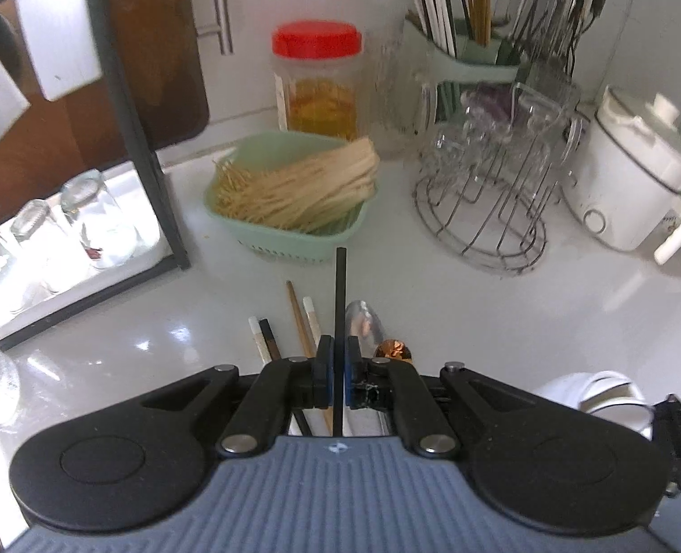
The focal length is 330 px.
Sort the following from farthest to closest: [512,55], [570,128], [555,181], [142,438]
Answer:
[555,181] → [512,55] → [570,128] → [142,438]

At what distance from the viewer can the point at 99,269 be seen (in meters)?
0.26

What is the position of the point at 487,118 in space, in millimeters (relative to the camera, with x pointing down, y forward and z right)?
(-142, 260, 133)

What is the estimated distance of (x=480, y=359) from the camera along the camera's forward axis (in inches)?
10.35

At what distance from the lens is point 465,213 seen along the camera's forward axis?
358 millimetres

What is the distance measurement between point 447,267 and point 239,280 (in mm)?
196

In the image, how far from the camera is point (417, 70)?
0.994 ft

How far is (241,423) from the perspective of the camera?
68 mm

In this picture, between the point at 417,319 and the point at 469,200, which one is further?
the point at 469,200

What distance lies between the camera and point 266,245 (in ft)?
0.91

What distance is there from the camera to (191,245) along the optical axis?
1.009 feet

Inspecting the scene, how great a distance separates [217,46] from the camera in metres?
0.24

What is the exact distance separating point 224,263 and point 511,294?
278mm

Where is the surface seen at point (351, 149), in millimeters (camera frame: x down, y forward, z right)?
(-104, 263, 9)

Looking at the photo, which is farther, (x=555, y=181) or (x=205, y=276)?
(x=555, y=181)

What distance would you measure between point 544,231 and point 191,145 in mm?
449

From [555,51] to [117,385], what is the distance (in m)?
0.74

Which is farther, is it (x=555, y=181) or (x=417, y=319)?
(x=555, y=181)

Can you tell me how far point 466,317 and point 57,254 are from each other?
40.5 centimetres

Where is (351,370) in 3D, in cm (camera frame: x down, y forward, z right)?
(3.0, 10.5, 0.4)

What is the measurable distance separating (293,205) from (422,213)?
0.15 metres

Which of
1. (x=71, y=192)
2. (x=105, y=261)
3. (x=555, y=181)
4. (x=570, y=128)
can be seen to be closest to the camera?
(x=71, y=192)

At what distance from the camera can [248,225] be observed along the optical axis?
0.24 meters
